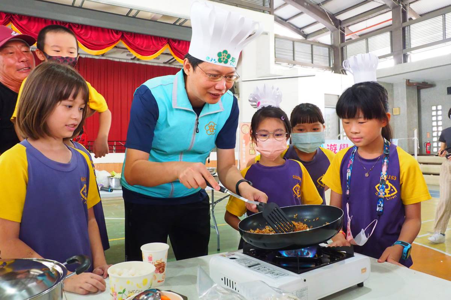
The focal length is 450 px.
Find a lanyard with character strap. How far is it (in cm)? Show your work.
Position in the image: (382, 178)
Edge pixels: (377, 216), (383, 138)
Apparent size = √((383 - 377)² + (216 - 138)²) = 78 px
Physical size ≈ 28.1 cm
Distance from the camera = focal length · physical size / apparent size = 450 · 28.1 / 78 = 162.1 cm
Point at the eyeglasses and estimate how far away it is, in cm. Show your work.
Position in the image: (220, 77)
Edge pixels: (197, 67), (237, 79)
Apparent size = √((237 - 197)² + (79 - 67)²) = 42 px
Physical size ≈ 14.3 cm
Distance from the camera = focal length · physical size / apparent size = 450 · 14.3 / 42 = 153.2 cm
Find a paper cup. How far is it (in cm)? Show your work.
Position in the image: (156, 259)
Edge pixels: (153, 243), (161, 284)
Apparent size = √((161 - 153)² + (284 - 243)²) = 42 px
Physical size ≈ 11.5 cm
Distance from the camera = focal length · physical size / apparent size = 450 · 11.5 / 42 = 123.2 cm
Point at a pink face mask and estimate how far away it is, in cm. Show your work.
Position in the image: (360, 234)
Edge pixels: (345, 203), (364, 244)
Apparent size = √((364 - 345)² + (244 - 203)²) = 45 px
Physical size ≈ 14.8 cm
Distance from the camera = focal length · physical size / apparent size = 450 · 14.8 / 45 = 148.0 cm
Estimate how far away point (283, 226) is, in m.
1.351
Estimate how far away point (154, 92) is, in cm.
164.8
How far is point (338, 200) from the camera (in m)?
1.757
